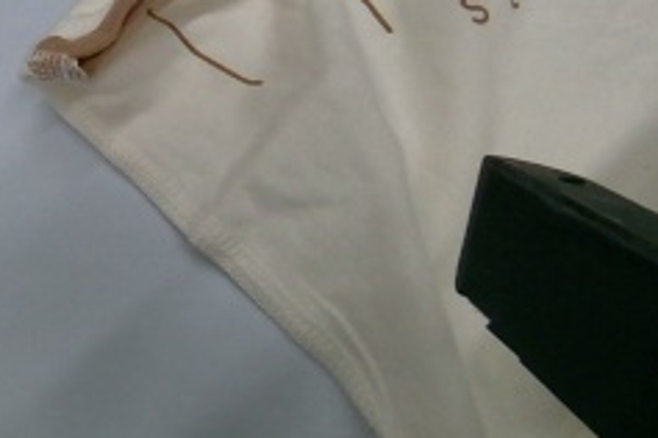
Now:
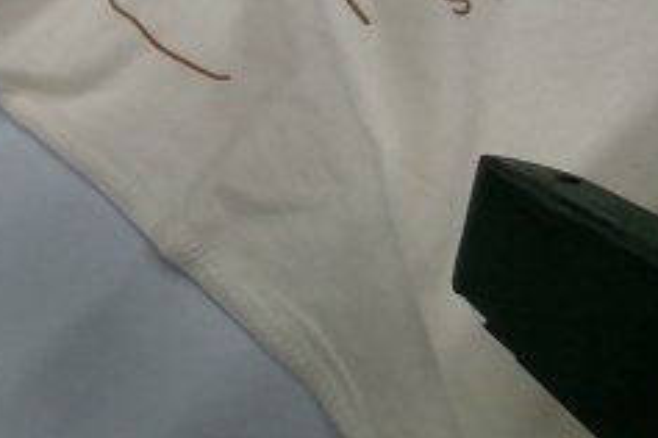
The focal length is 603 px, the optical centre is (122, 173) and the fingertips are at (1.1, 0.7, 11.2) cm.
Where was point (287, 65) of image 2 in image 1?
[315, 69]
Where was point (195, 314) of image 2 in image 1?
[225, 305]
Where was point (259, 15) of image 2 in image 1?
[289, 22]
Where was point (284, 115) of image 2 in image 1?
[312, 116]
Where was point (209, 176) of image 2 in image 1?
[240, 172]
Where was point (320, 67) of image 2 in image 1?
[347, 71]
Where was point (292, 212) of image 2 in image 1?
[319, 206]
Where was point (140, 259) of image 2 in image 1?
[173, 250]
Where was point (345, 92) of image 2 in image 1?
[368, 96]
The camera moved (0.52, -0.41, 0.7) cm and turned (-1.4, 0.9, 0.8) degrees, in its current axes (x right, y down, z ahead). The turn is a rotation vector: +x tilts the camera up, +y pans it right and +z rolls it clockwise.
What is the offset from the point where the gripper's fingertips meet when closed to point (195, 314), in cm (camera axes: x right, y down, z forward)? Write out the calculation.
In image 1: (225, 305)
Lens distortion: small
Without the rotation = (225, 305) rotated by (1.4, -0.9, -0.8) degrees = (217, 288)
Parallax in y = 288 - 314 = -26 px
Pixels from centre = 288 - 173 = 115 px
Depth = (focal length * move down - pixels from centre * move ahead) / parallax = (603 * (-0.41) - 115 * 0.7) / (-26) = (-247.23 - 80.5) / (-26) = -327.73 / (-26) = 12.6 cm
Right of the camera = (x - centre x) * depth / focal length = (195 - 122) * 12.6 / 603 = 1.5 cm
Down from the camera = (y - centre y) * depth / focal length = (314 - 173) * 12.6 / 603 = 2.9 cm
From the fingertips = (right, down, depth) - fingertips = (1.5, 2.9, 12.6) - (1.1, 0.7, 11.2) = (0.4, 2.2, 1.4) cm
Between the fingers? no
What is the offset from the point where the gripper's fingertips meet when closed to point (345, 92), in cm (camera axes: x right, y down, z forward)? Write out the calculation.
In image 1: (368, 96)
Lens distortion: small
Without the rotation = (368, 96) rotated by (1.4, -0.9, -0.8) degrees = (357, 78)
Parallax in y = 78 - 92 = -14 px
Pixels from centre = 78 - 173 = -95 px
Depth = (focal length * move down - pixels from centre * move ahead) / parallax = (603 * (-0.41) - (-95) * 0.7) / (-14) = (-247.23 - (-66.5)) / (-14) = -180.73 / (-14) = 12.9 cm
Right of the camera = (x - centre x) * depth / focal length = (345 - 122) * 12.9 / 603 = 4.8 cm
Down from the camera = (y - centre y) * depth / focal length = (92 - 173) * 12.9 / 603 = -1.7 cm
From the fingertips = (right, down, depth) - fingertips = (4.8, -1.7, 12.9) - (1.1, 0.7, 11.2) = (3.7, -2.4, 1.7) cm
Between the fingers? no
